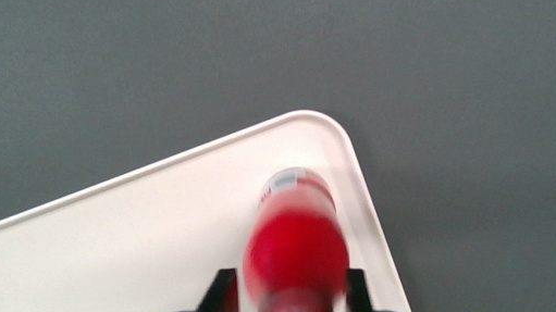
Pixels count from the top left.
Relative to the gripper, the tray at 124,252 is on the left.
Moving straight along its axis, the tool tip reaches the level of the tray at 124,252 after 15 cm.
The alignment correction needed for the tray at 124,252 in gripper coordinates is 13 cm left and 4 cm down.
